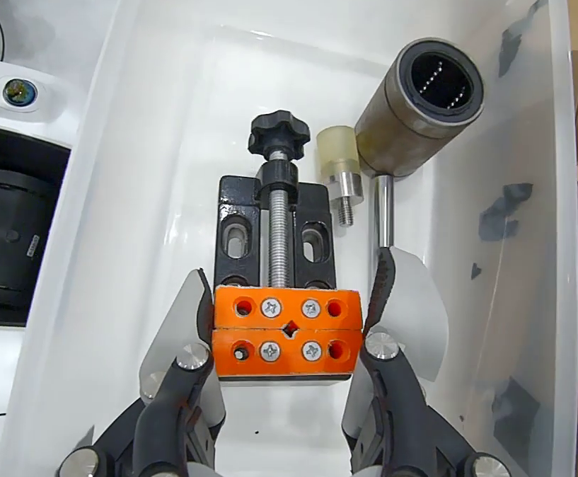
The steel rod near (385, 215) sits 22 cm from the camera.
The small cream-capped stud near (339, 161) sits 21 cm from the camera.
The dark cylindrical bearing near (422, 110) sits 16 cm from the camera.
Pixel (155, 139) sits 22 cm from the camera.
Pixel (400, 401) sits 7 cm from the camera.
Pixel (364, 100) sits 25 cm from the camera.
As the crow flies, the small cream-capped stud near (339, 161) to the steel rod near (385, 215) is 5 cm.
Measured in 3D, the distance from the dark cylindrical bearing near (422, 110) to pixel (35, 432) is 20 cm.
